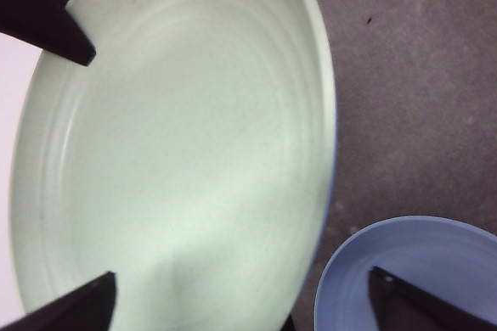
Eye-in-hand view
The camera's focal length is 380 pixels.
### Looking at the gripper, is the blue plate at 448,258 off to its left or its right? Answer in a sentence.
In this image, the blue plate at 448,258 sits on the gripper's right.

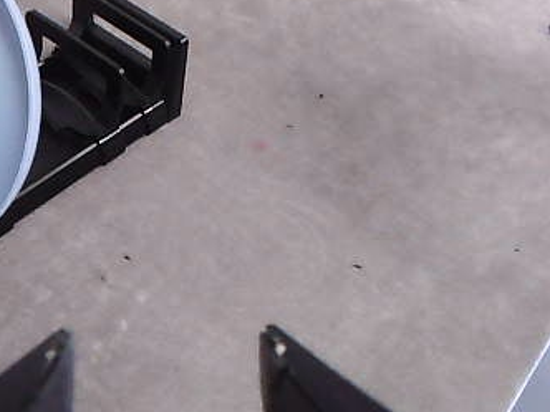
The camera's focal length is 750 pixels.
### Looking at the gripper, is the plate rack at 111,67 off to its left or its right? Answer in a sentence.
In this image, the plate rack at 111,67 sits on the gripper's left.

